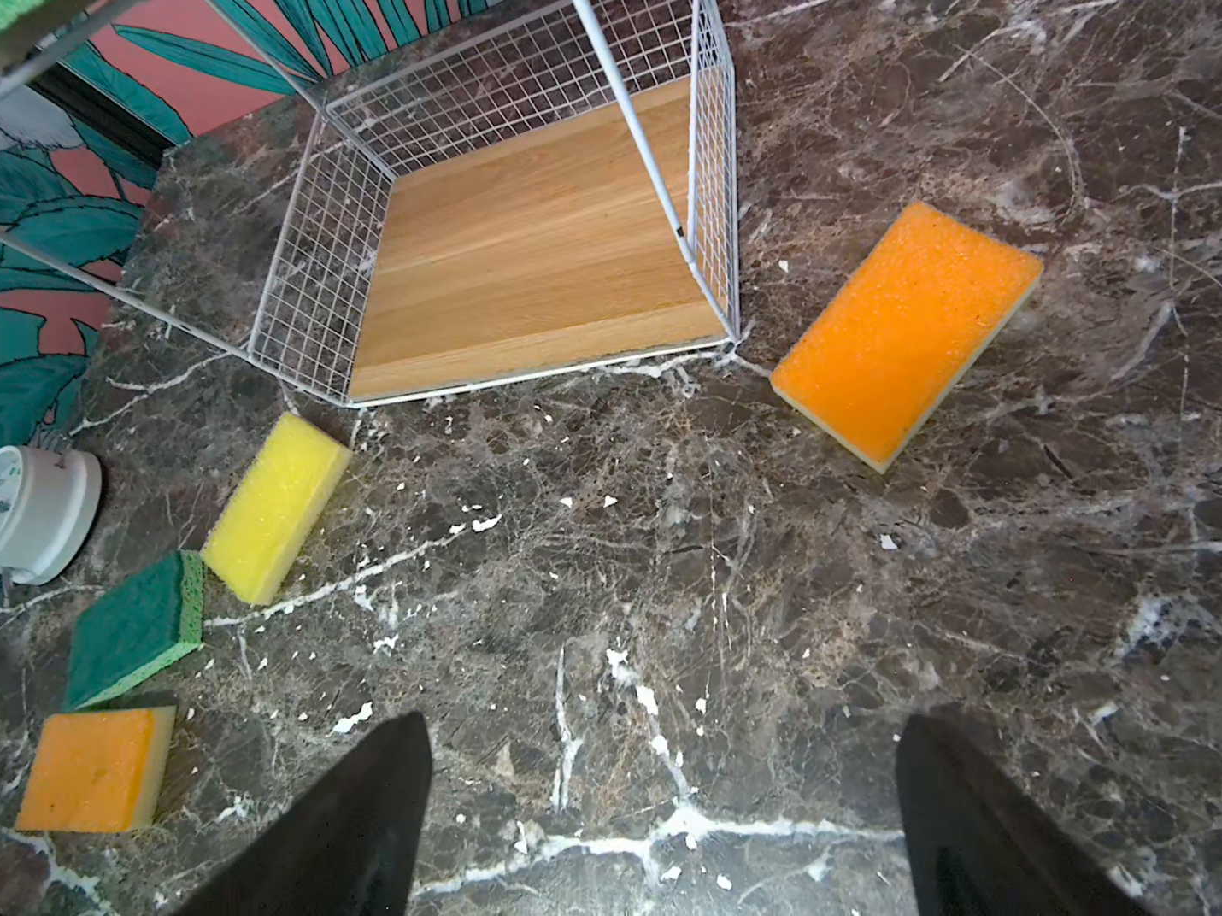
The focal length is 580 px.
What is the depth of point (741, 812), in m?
0.26
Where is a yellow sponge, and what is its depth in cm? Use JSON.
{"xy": [280, 497], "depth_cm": 40.8}
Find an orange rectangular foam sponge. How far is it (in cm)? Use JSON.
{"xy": [941, 284], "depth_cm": 27.8}
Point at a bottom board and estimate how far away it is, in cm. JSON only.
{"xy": [531, 269], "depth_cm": 39.5}
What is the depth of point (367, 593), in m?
0.38
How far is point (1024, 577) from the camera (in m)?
0.25
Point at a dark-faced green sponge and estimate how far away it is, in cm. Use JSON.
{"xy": [138, 629], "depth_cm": 42.4}
